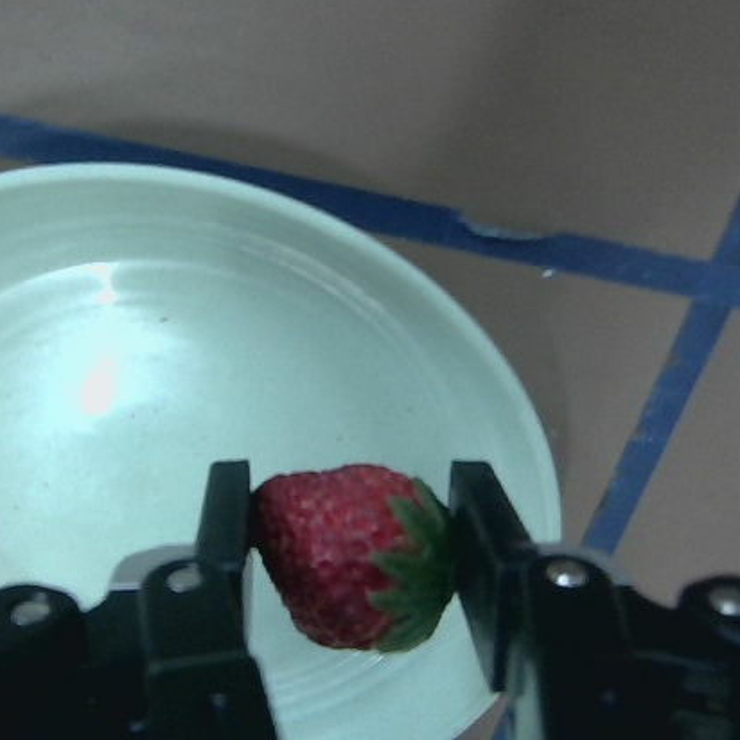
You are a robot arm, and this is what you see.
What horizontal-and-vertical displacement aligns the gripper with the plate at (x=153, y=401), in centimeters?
Correction is 4.7 centimeters to the left and 0.5 centimeters up.
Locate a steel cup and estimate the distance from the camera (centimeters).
I'd need a view that shows the steel cup, and this one doesn't.
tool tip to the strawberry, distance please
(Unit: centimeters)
About 2.7 centimeters straight-line.
